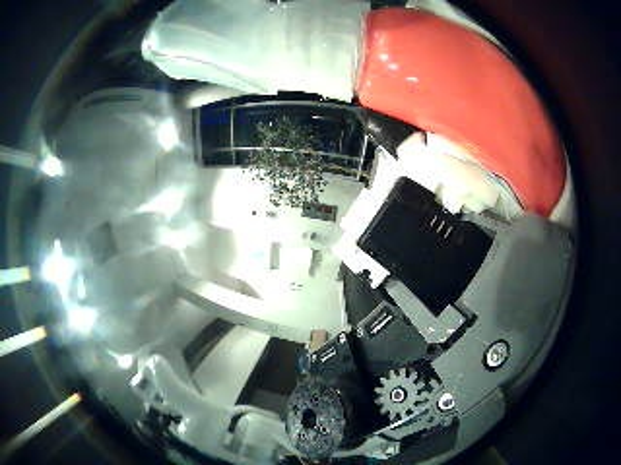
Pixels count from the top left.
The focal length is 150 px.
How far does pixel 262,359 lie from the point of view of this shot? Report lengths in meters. I'd estimate 3.11 metres.
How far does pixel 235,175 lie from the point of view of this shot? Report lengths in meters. I'd estimate 3.18 metres.
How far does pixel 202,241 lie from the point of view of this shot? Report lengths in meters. I'd estimate 3.77 metres.
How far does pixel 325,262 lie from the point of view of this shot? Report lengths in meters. I'd estimate 3.71 metres.
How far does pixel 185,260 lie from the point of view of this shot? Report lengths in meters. I'd estimate 3.47 metres.
